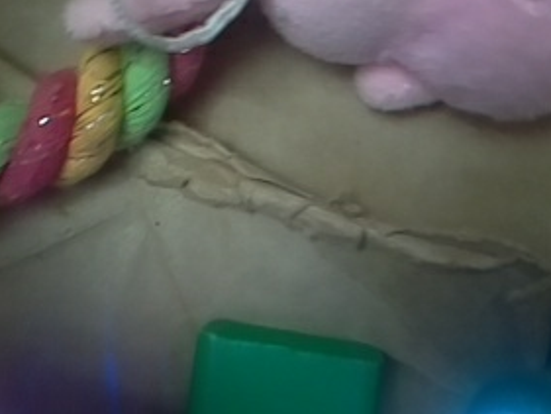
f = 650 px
Comparing the spot at (530, 63) and the spot at (369, 189), the smaller distance from the camera belongs to the spot at (530, 63).
Along the camera's viewing axis, the spot at (118, 195) is 13.7 cm out.
The real-world distance between the spot at (530, 63) and the spot at (402, 403) is approximately 7.1 cm.
The camera is separated from the spot at (420, 279) by 13.6 cm.
Along the camera's viewing axis, the spot at (402, 403) is 13.7 cm out.
The camera is separated from the spot at (304, 236) by 13.4 cm.
